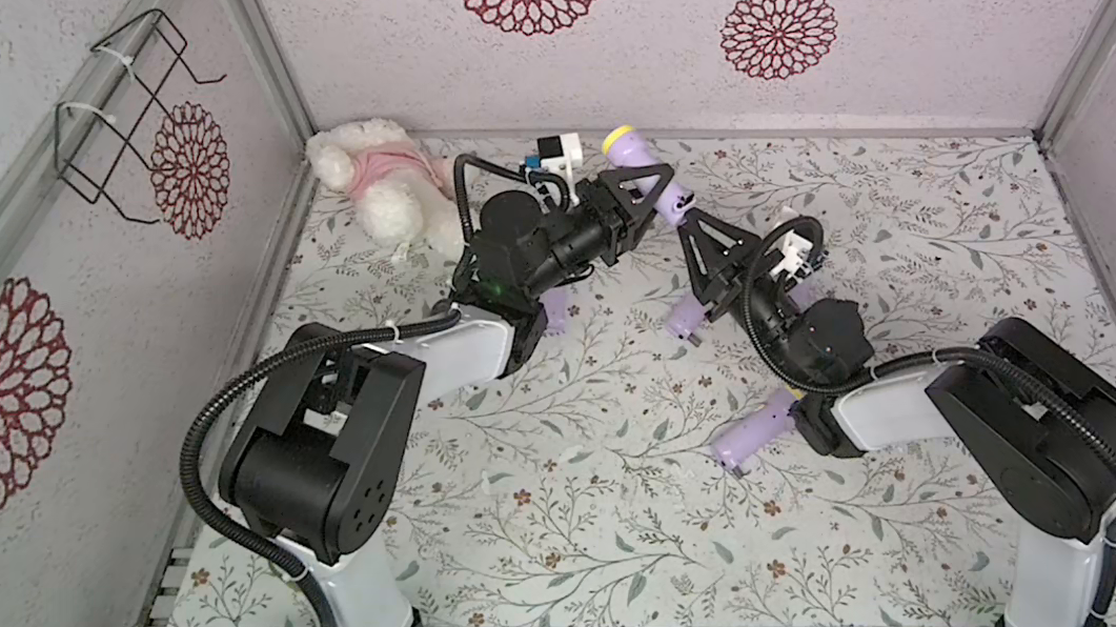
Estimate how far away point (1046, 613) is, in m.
0.615
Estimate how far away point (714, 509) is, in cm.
87.1
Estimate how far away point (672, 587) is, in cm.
81.9
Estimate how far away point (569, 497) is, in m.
0.876
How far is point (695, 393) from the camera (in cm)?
96.2
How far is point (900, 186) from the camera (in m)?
1.178
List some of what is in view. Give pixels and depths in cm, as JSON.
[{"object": "white plush toy pink", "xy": [406, 194], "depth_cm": 93.3}]
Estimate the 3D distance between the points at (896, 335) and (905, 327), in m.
0.020
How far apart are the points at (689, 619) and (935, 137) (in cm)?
80.3
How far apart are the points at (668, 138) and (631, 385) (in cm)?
43.3
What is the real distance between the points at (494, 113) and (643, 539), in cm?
69.3
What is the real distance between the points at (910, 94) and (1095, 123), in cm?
27.6
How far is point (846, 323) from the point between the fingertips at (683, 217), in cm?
20.8
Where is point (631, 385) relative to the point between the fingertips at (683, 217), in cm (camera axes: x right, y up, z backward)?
-5.7, -20.9, -13.9
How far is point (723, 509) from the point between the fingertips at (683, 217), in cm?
33.2
